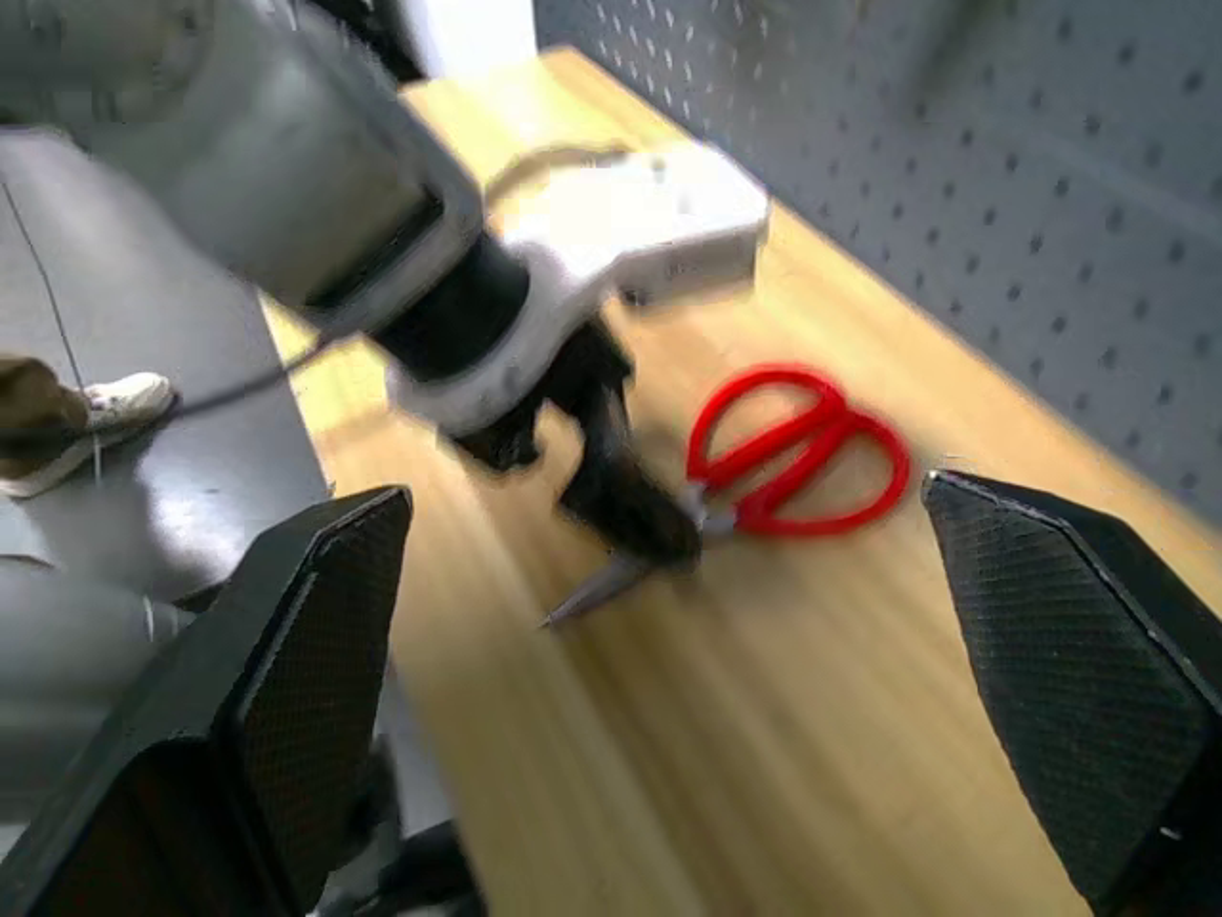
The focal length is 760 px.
Judging by the image, how wide do you think the red handle located at x=829, y=425 is? Write numbers in words. Three inches
